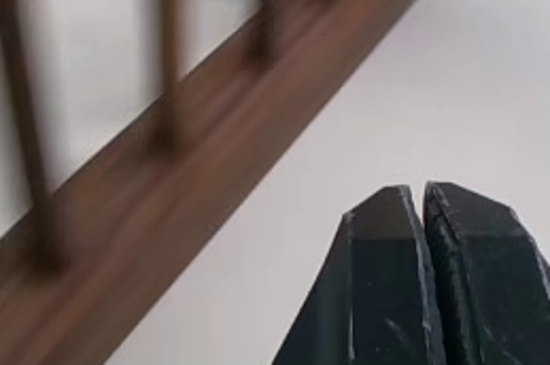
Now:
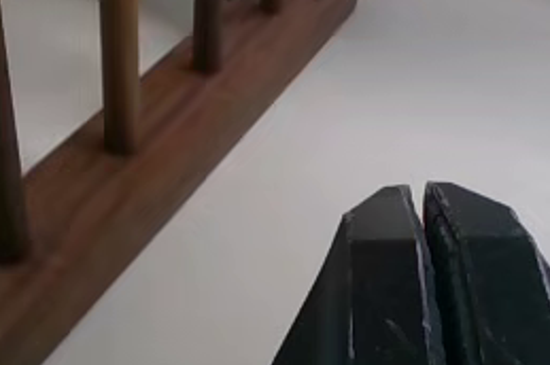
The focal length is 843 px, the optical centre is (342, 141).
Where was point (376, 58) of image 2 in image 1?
[437, 43]
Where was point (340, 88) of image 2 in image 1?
[400, 75]
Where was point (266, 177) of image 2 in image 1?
[326, 173]
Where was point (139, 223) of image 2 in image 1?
[194, 226]
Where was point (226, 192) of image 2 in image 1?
[284, 189]
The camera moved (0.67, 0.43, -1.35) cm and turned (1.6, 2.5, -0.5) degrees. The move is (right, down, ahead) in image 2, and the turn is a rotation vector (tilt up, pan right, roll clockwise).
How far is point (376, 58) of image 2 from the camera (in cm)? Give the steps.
In image 1: (437, 43)
Lens distortion: small
Corrected for the turn = (437, 43) rotated by (-1.6, -2.5, 0.5) degrees = (400, 68)
Parallax in x = 400 − 376 = 24 px
Pixels from centre = 400 − 342 = 58 px
Depth = (focal length × move right − pixels from centre × move ahead) ÷ parallax = (843 × 0.67 − 58 × (-1.35)) ÷ 24 = (564.81 − (-78.3)) ÷ 24 = 643.11 ÷ 24 = 26.8 cm
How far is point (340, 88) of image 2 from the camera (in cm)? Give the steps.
In image 1: (400, 75)
Lens distortion: small
Corrected for the turn = (400, 75) rotated by (-1.6, -2.5, 0.5) degrees = (364, 99)
Parallax in x = 364 − 340 = 24 px
Pixels from centre = 364 − 342 = 22 px
Depth = (focal length × move right − pixels from centre × move ahead) ÷ parallax = (843 × 0.67 − 22 × (-1.35)) ÷ 24 = (564.81 − (-29.7)) ÷ 24 = 594.51 ÷ 24 = 24.8 cm
